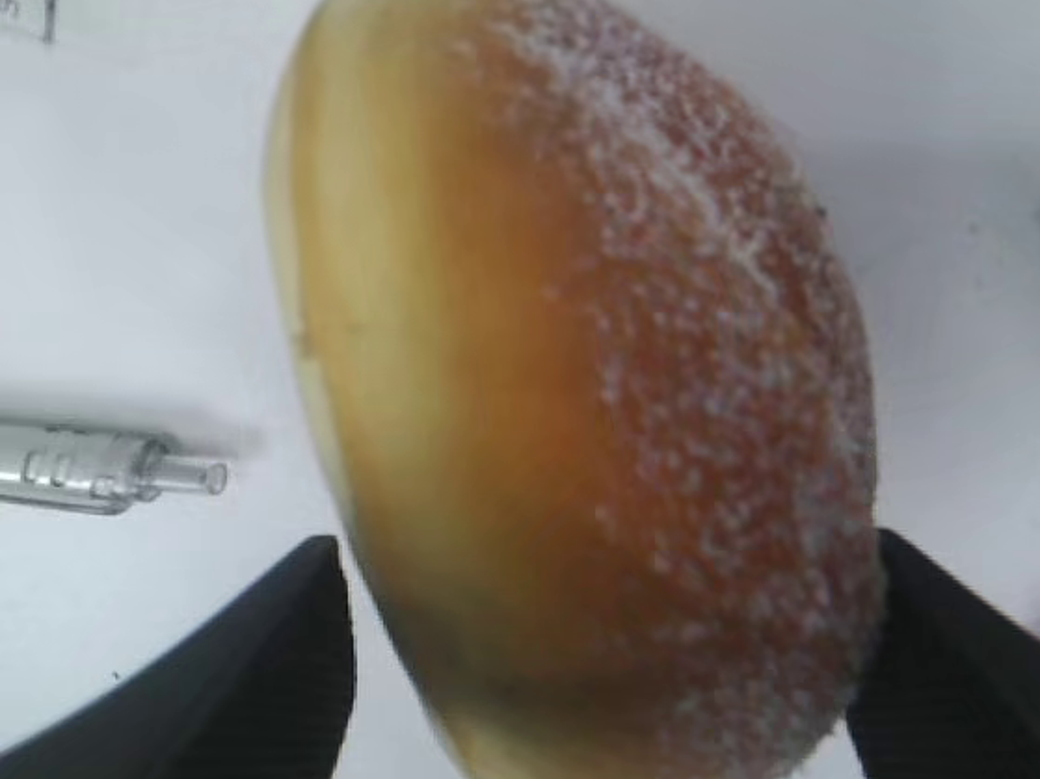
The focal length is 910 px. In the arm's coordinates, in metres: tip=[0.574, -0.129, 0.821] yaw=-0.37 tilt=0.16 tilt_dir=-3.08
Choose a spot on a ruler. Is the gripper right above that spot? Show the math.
Ruler: at (30, 6)
Going straight down, the gripper lands at: (590, 557)
Gap right in the image: about -0.088 m
Gap up in the image: about 0.062 m
Image right, in the arm's axes = (cos(yaw), sin(yaw)) = (cos(-0.37), sin(-0.37)) = (0.932, -0.362)
Image up, in the arm's axes = (-sin(yaw), cos(yaw)) = (0.362, 0.932)
Move = gap right * image right + gap up * image up = -0.088 * (0.932, -0.362) + 0.062 * (0.362, 0.932) = (-0.060, 0.090) m
New position = tip + move = (0.574, -0.129) + (-0.060, 0.090) = (0.514, -0.039) m
Length of the move = sqrt((-0.060)^2 + 0.090^2) = 0.108 m
Lined up (within 0.02 m)? 0.108 >= 0.02, so no
